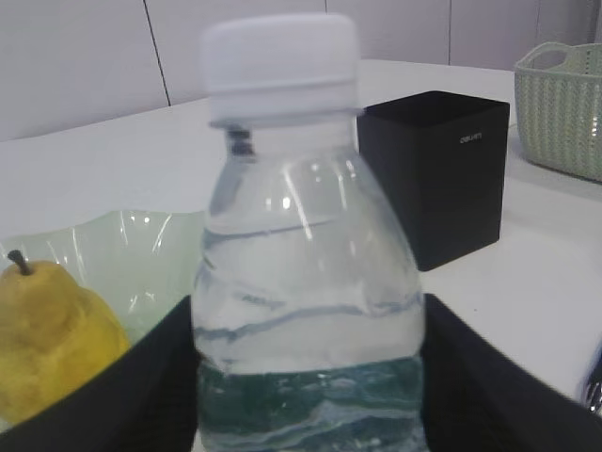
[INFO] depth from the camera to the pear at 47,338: 21.1 centimetres.
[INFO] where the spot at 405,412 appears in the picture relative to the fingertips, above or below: Below.
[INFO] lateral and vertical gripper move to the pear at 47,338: Left: 11.7 centimetres / down: 5.7 centimetres.
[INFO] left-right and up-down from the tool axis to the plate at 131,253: Left: 12.0 centimetres / down: 6.9 centimetres.
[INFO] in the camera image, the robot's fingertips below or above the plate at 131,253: Below.
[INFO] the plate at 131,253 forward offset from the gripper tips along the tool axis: 18.5 centimetres.
